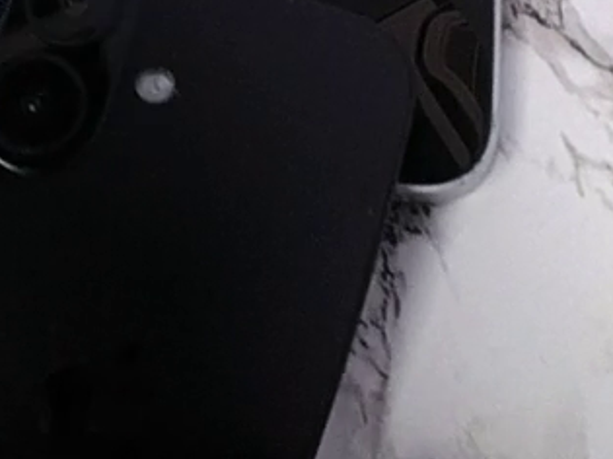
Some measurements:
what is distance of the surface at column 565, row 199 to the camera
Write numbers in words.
one hundred eleven millimetres
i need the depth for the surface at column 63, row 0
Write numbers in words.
ninety-three millimetres
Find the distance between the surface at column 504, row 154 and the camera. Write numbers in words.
one hundred eighteen millimetres
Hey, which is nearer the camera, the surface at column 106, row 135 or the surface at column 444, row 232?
the surface at column 106, row 135
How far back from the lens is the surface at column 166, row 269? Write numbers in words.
ninety-six millimetres
